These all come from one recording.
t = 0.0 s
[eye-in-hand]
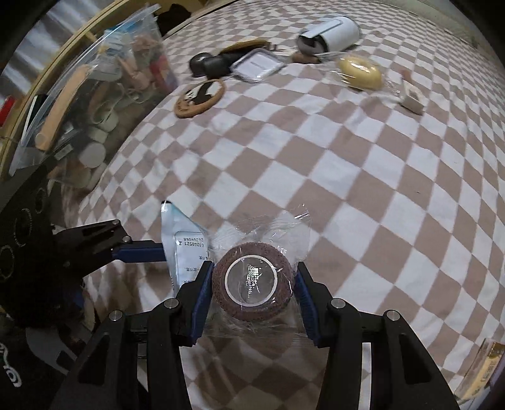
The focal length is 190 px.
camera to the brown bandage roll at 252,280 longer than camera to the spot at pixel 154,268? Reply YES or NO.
NO
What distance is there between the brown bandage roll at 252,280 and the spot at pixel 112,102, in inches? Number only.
14.5
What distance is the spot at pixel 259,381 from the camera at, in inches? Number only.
4.8
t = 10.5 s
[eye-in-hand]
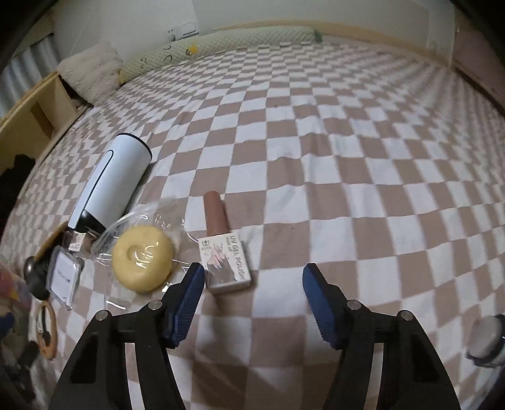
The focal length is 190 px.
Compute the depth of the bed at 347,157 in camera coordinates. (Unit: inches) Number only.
7.0
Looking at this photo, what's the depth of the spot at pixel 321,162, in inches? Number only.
7.1
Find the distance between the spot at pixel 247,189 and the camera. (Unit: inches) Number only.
7.1
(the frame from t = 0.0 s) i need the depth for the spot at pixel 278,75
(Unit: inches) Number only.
9.3
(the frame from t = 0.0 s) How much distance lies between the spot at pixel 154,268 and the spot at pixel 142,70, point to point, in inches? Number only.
13.3
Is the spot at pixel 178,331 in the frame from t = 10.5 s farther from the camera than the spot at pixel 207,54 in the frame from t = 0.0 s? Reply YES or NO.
NO
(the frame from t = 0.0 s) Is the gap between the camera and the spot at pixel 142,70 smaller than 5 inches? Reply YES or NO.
NO
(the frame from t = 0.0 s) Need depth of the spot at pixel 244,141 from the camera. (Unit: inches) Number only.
8.2
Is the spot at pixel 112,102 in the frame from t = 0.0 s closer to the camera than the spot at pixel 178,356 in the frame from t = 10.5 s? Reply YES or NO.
NO
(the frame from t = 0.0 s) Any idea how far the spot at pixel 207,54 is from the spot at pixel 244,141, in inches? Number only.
9.8
